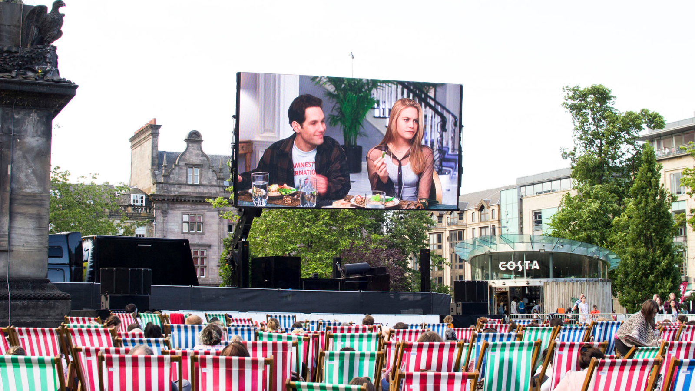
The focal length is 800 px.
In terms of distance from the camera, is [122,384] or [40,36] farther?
[40,36]

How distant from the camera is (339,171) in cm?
2598

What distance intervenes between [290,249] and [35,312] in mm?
35654

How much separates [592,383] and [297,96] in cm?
2158

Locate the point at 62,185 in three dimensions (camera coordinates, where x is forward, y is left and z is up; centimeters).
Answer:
(4869, 1723, 59)

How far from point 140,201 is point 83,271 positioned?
151 feet

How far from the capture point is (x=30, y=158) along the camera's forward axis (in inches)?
432

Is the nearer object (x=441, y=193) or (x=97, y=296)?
(x=97, y=296)

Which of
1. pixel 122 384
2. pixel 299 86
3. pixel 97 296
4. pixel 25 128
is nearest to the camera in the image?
pixel 122 384

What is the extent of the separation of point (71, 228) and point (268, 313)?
3132 centimetres

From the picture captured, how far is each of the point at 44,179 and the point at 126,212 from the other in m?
58.7

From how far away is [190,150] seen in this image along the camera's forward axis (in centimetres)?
6806

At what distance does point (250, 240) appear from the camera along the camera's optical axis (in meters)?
49.2

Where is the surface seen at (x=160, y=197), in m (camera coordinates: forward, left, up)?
(65.19, 15.18, -0.12)

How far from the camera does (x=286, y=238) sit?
4722 centimetres

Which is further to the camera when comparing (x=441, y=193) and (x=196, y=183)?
(x=196, y=183)

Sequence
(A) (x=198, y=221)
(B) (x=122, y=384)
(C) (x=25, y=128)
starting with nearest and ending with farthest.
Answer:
(B) (x=122, y=384) < (C) (x=25, y=128) < (A) (x=198, y=221)

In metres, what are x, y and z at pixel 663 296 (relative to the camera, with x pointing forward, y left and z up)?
(44.97, -17.64, -5.67)

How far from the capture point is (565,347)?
7.77 meters

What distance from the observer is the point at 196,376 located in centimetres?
559

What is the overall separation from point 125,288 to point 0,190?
272 inches

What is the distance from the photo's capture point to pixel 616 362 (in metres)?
5.72

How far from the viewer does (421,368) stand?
7.74 metres
